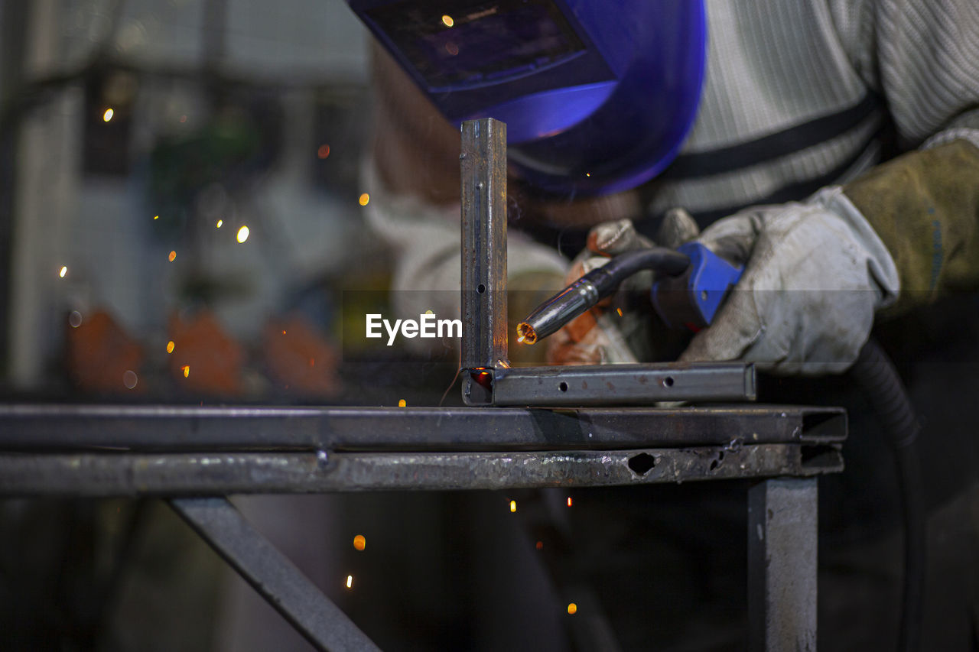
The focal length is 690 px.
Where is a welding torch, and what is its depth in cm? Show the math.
Pixel: (670, 291)
Edge pixels: (517, 326), (742, 269)
Size in the image = √((742 - 517)² + (326 - 269)²) = 232 px
Actual size ≈ 18.4 cm
Depth = focal length · actual size / size in the image = 690 · 18.4 / 232 = 54.7 cm
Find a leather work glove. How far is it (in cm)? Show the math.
Pixel: (799, 286)
Edge pixels: (681, 360), (870, 225)
Size in the image = √((870 - 681)² + (360 - 225)²) = 232 px
Actual size ≈ 19.3 cm
Depth = focal length · actual size / size in the image = 690 · 19.3 / 232 = 57.4 cm
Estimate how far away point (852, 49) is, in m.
0.600
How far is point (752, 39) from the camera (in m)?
0.610
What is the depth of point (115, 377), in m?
0.827
